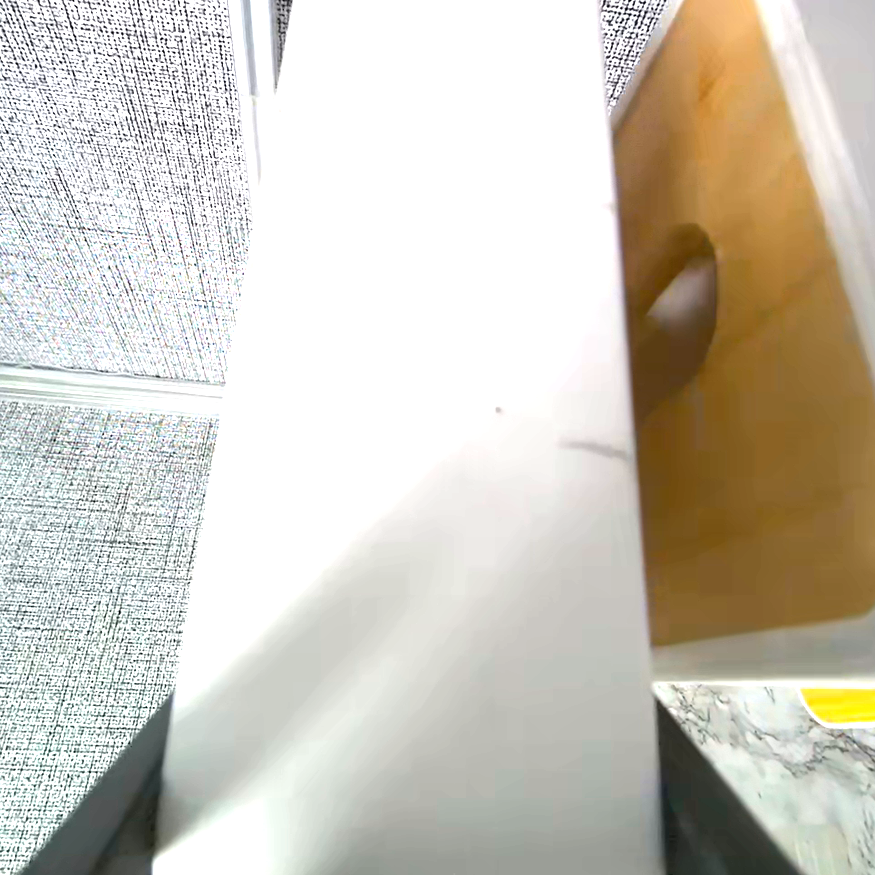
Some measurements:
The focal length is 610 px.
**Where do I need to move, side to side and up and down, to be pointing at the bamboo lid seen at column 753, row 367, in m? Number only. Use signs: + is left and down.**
(-0.052, -0.046)

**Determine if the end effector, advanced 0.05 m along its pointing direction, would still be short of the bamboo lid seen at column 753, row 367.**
No.

